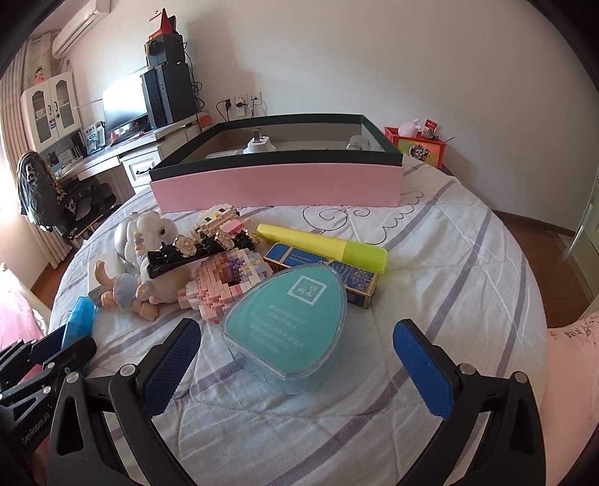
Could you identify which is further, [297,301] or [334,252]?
[334,252]

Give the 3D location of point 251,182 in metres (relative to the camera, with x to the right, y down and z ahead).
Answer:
(-0.044, -0.074, 0.222)

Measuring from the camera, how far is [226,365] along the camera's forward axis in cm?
11.6

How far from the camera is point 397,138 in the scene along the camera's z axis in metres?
1.011

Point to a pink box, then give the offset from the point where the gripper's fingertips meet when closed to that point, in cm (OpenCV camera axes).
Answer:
[277, 183], offset (-1.9, -10.8, 9.1)

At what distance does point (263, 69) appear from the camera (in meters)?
1.004

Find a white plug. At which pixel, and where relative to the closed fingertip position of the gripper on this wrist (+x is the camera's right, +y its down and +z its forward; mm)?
[258,144], offset (-41, -158, 99)

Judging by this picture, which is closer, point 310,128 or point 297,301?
point 297,301

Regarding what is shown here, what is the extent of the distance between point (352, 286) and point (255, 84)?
1.419 metres

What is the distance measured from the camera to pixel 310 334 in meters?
0.101

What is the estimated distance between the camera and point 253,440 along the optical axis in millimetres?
84

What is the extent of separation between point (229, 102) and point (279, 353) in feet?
4.953

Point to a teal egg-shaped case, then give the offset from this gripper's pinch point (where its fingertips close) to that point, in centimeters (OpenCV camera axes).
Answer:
(288, 322), offset (-0.4, -0.5, -2.3)

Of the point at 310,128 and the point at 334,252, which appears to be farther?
the point at 310,128

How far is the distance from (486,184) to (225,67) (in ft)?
6.390

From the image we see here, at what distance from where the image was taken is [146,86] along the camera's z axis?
0.780 m

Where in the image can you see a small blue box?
[337, 273]

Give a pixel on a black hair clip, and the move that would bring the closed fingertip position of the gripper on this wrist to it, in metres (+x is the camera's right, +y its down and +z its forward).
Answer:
[176, 258], offset (-0.075, -0.035, 0.001)

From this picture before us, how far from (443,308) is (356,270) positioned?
0.067 metres

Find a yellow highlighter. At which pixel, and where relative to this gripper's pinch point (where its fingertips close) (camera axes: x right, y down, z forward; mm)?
(330, 247), offset (23, -43, 28)

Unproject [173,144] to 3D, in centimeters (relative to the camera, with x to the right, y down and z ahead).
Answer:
(-62.4, -57.5, 96.8)

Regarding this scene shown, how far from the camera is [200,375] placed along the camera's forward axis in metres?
0.111

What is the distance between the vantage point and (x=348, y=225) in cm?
20.3
